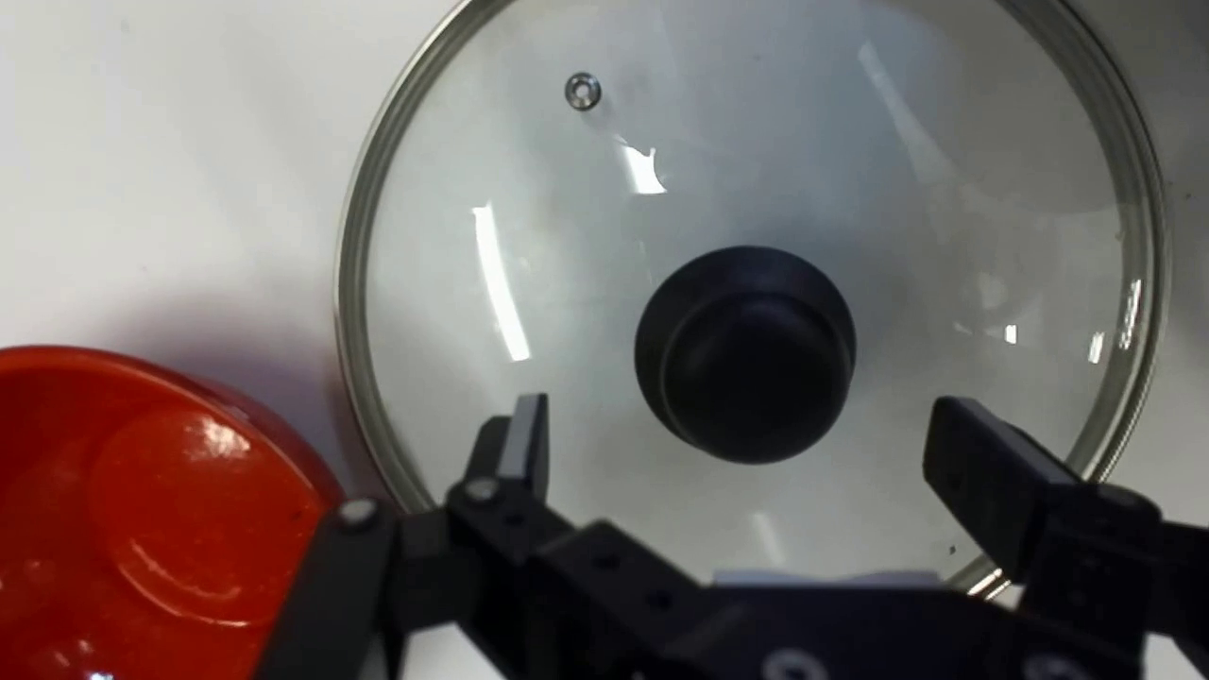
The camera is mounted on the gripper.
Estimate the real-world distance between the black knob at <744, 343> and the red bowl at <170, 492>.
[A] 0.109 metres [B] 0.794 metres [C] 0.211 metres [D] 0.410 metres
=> [C] 0.211 metres
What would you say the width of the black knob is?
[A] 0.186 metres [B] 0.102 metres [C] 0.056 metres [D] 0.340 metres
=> [C] 0.056 metres
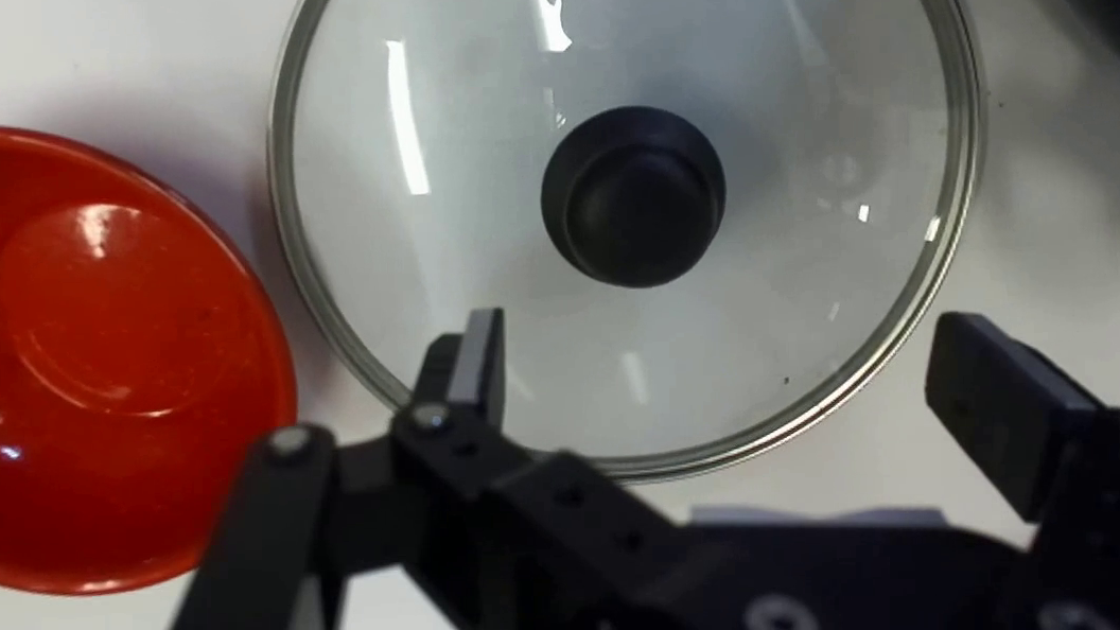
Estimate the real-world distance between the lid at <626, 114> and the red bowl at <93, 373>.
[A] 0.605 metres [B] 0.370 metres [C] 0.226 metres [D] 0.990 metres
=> [C] 0.226 metres
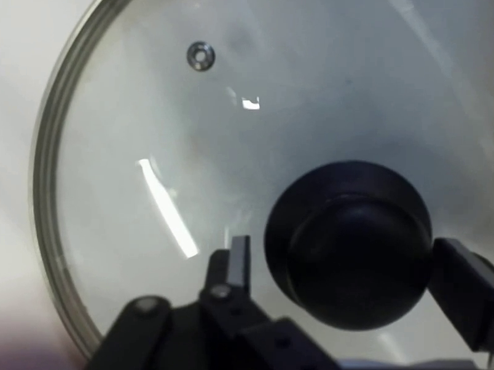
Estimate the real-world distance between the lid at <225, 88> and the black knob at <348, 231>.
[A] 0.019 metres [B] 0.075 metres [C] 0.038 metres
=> [B] 0.075 metres
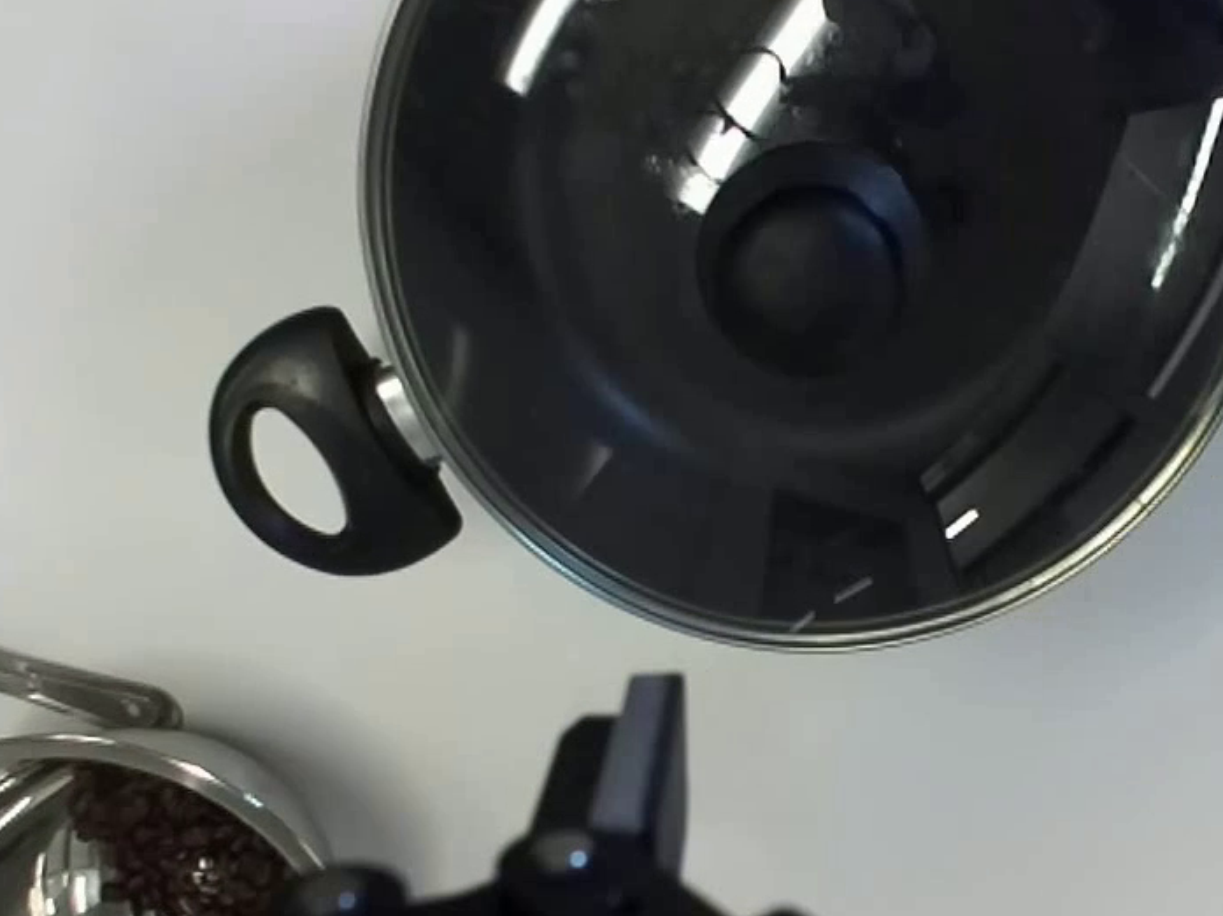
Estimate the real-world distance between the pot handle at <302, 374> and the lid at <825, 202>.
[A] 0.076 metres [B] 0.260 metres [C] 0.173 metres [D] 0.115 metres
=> [C] 0.173 metres
